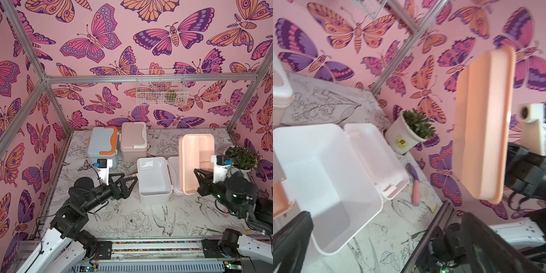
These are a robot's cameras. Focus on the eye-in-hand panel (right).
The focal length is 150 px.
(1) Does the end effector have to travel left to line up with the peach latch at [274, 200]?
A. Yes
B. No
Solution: A
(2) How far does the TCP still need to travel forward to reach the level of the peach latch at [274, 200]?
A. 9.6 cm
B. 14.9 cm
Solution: A
